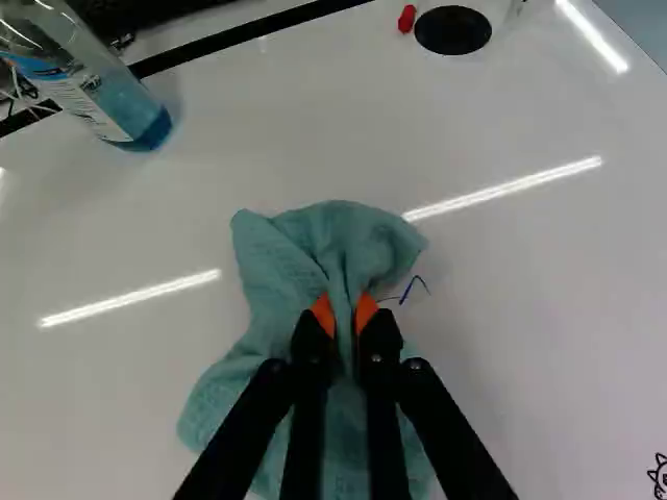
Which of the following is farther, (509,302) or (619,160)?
(619,160)

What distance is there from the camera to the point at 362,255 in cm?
18.1

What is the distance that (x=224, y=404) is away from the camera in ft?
0.567

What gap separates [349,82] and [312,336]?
0.288 meters

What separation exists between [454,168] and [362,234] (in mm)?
126

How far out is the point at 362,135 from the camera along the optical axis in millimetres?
261

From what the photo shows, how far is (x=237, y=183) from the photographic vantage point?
25.7cm

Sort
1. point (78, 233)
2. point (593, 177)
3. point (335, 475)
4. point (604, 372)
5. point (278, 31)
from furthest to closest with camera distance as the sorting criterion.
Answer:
point (278, 31), point (78, 233), point (593, 177), point (604, 372), point (335, 475)

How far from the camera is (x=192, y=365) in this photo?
0.206 meters

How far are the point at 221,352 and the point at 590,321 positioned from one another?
0.296 metres

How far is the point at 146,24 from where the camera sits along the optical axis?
0.342 meters

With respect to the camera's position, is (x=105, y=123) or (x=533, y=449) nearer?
(x=533, y=449)

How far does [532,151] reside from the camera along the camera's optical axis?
0.236 metres

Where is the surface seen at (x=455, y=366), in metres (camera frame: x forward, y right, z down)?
(0.188, 0.086, 0.082)

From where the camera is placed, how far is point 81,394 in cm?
20.6

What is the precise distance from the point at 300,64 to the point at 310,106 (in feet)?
0.232

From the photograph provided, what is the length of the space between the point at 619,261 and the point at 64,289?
50.7 centimetres

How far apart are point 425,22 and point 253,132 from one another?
25.0 centimetres

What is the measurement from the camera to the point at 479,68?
272 mm

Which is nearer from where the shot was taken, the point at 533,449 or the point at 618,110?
the point at 533,449

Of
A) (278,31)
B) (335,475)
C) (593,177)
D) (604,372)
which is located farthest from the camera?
(278,31)

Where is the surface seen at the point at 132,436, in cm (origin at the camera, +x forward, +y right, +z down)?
(19.3, -16.8, 14.3)

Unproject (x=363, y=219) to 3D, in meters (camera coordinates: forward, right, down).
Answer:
(0.195, 0.016, -0.031)
